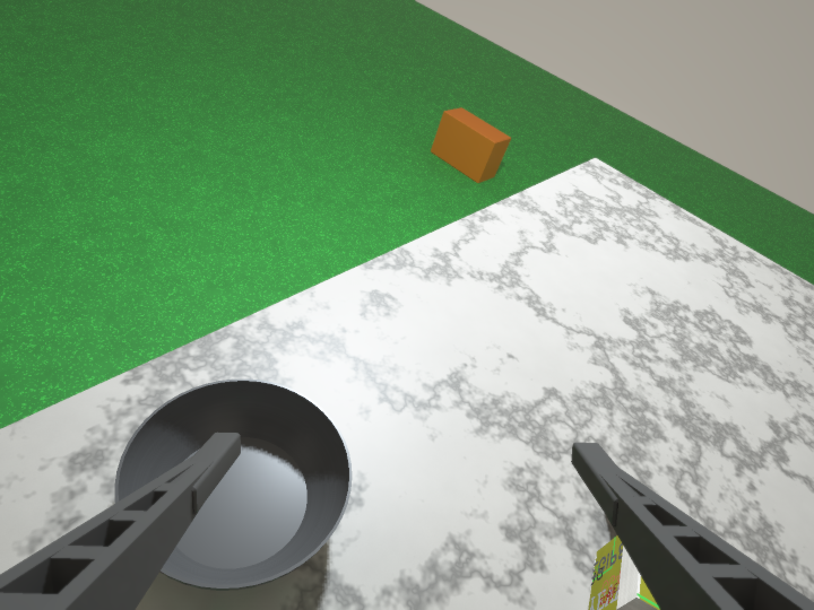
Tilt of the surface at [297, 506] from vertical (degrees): 90 degrees
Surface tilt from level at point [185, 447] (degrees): 48 degrees
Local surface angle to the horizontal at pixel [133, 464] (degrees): 67 degrees
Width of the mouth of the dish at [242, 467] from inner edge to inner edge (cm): 13.7 centimetres
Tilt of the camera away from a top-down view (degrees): 50 degrees
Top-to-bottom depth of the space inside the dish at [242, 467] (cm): 3.9 centimetres
